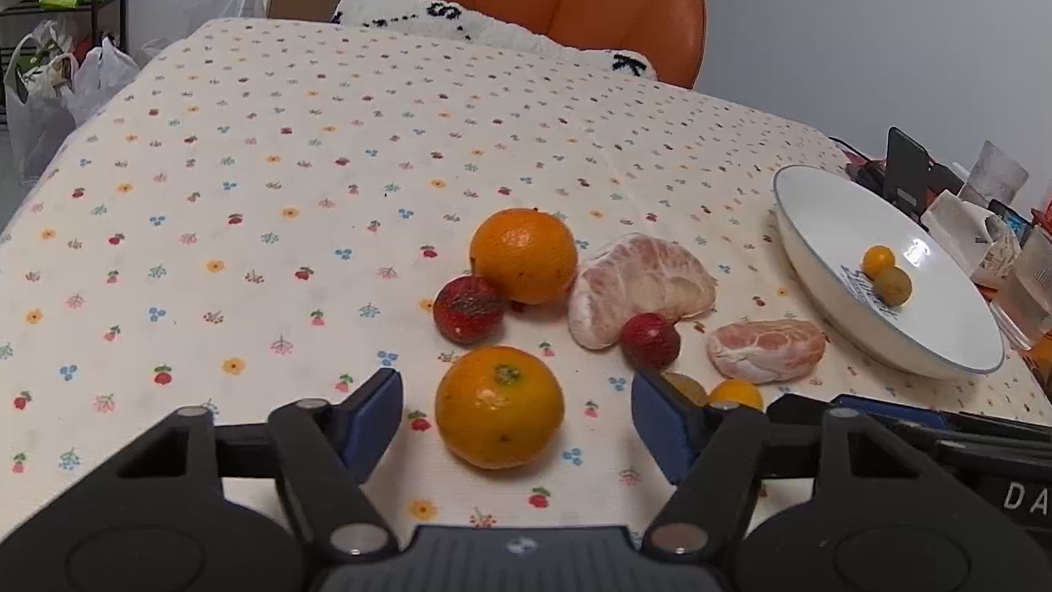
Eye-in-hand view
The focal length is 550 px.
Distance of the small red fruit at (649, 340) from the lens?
Close to 8.1 in.

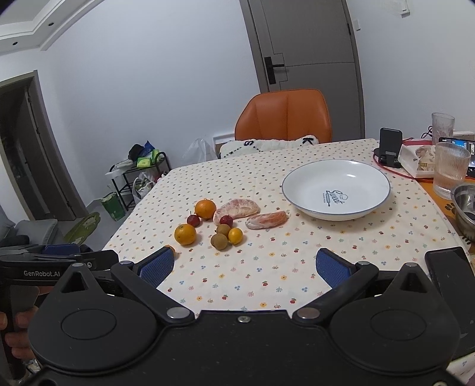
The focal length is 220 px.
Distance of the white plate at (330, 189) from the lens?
Close to 16.8 in.

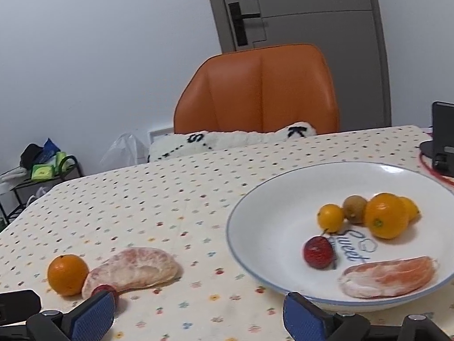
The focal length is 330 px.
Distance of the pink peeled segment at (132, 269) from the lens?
Close to 11.3 in.

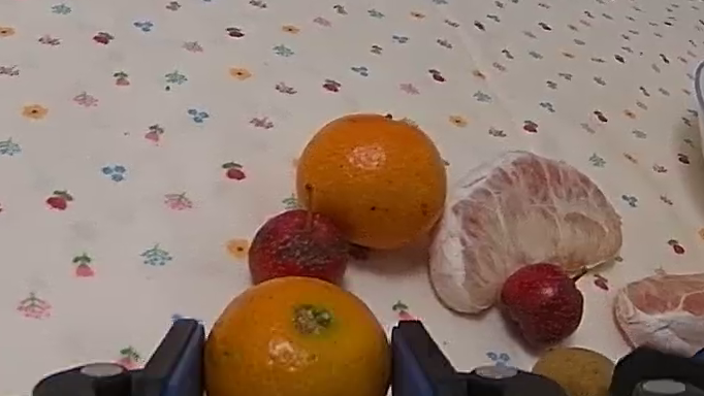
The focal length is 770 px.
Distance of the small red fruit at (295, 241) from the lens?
Close to 7.8 in.

